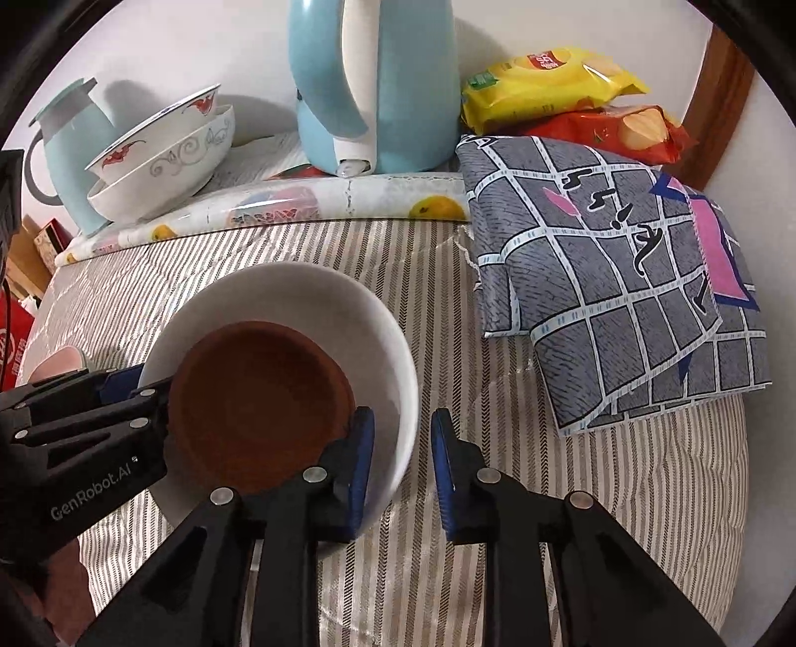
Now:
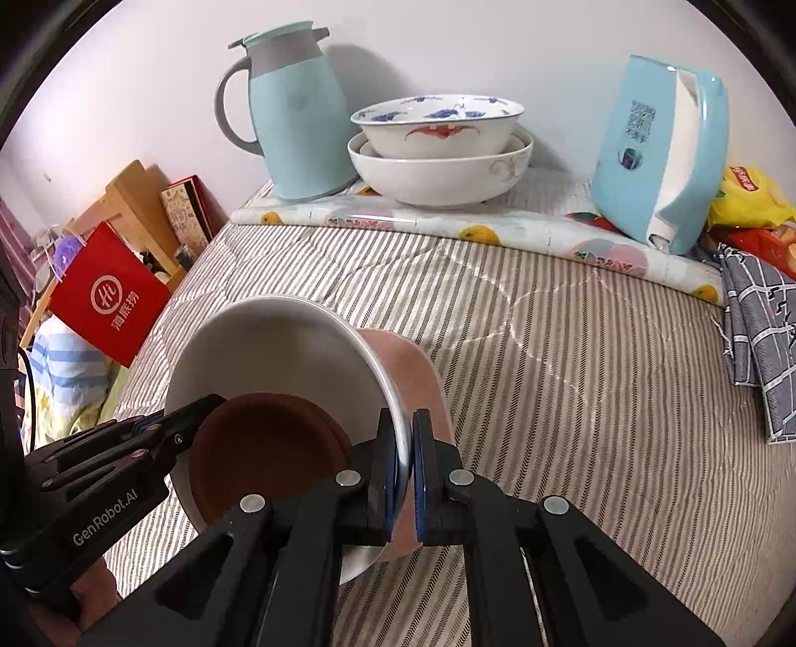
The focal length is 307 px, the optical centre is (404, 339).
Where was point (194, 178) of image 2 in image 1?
[53, 221]
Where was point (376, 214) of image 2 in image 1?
[112, 238]
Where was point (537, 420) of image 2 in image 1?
hidden
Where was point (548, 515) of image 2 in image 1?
on the gripper
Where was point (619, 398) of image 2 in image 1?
hidden
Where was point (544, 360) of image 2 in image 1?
hidden
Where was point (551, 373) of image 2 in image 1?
hidden
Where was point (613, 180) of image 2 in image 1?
[302, 120]
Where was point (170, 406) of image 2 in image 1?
moved
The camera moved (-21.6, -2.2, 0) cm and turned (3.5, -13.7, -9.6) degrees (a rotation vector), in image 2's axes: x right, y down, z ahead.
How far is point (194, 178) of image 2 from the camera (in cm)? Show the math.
Same point in image 1: (53, 221)
Lens distortion: too large to triangulate
Depth ≈ 51.8 cm
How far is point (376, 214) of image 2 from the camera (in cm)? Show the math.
Same point in image 1: (112, 238)
Lens distortion: too large to triangulate
Depth ≈ 28.4 cm
